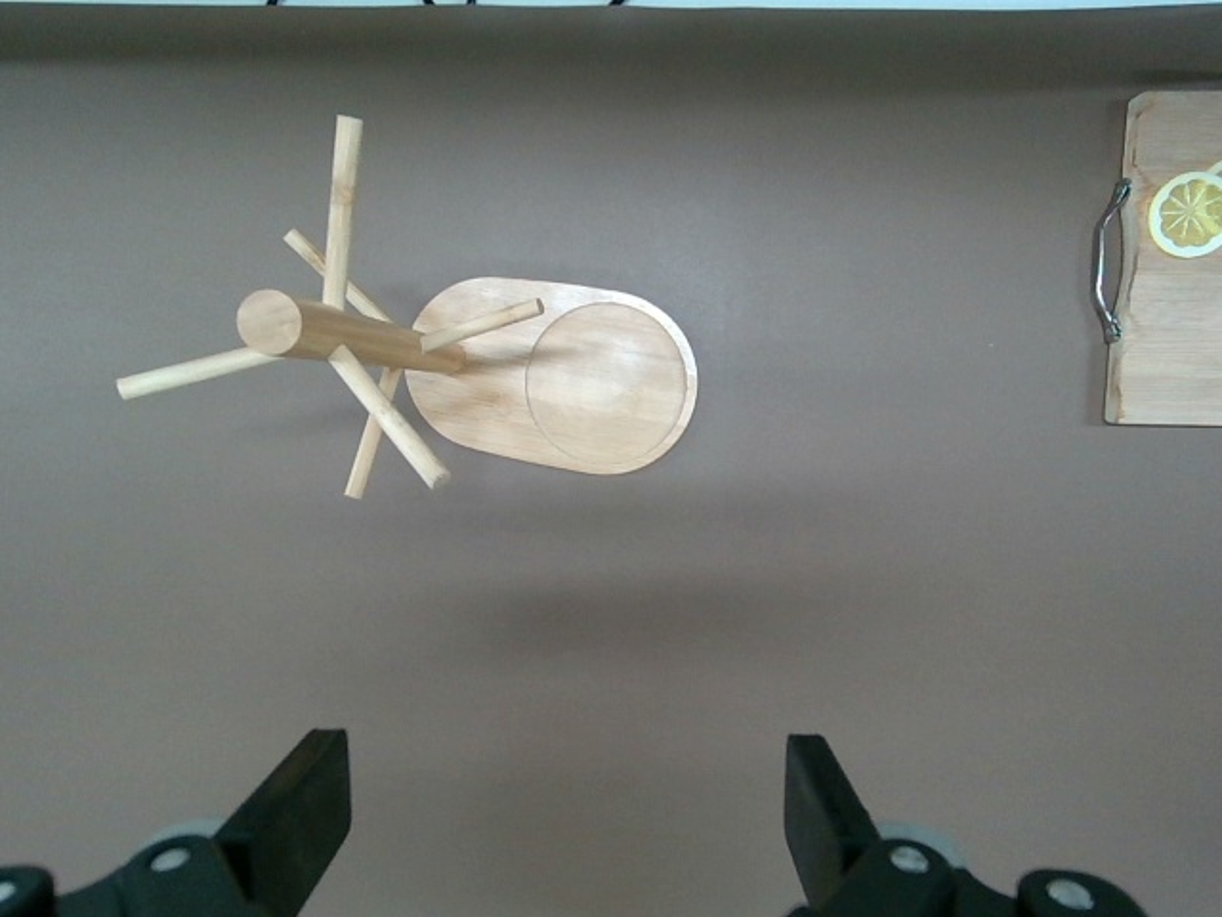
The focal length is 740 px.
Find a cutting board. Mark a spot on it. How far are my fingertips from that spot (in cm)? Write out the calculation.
Where the fingertips would meet: pixel (570, 746), depth ≈ 16.4 cm
Cutting board: pixel (1165, 362), depth ≈ 53.4 cm
Forward = object depth - fingertip depth = 53.4 - 16.4 = 37.0 cm
Right of the fingertips ≈ 41.0 cm
Down from the fingertips ≈ -13.8 cm
Distance = √(forward² + right² + down²) = √(37.0² + 41.0² + (-13.8)²) = 56.9 cm
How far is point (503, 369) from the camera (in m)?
0.547
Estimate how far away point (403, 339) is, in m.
0.384
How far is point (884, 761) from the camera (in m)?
0.583
